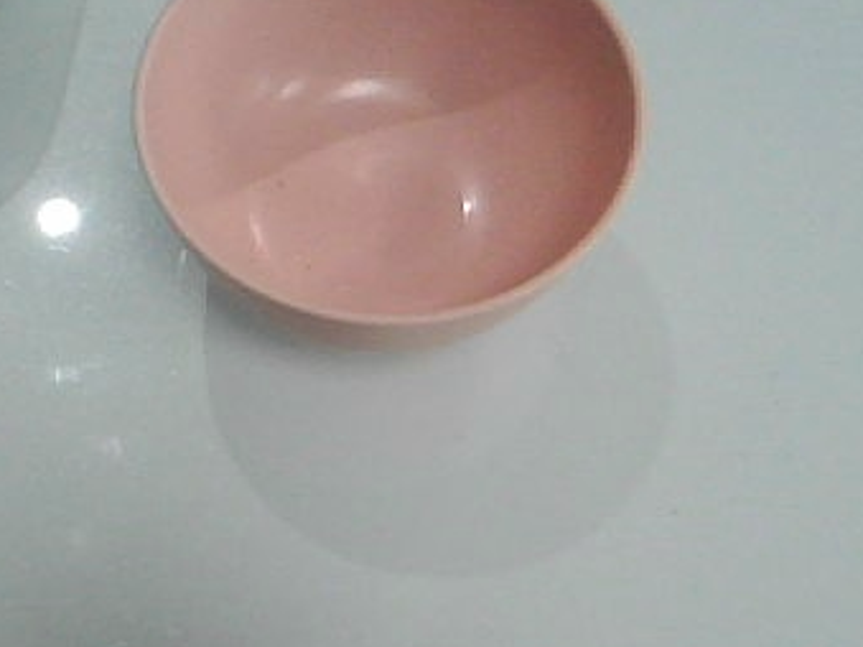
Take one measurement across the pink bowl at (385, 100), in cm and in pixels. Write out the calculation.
Actual size ≈ 13.3 cm
Edges: (136, 115), (635, 115)
Size in pixels = 635 - 136 = 499 px
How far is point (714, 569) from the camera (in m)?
0.344
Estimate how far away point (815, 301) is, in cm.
37.5
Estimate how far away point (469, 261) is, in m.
0.367
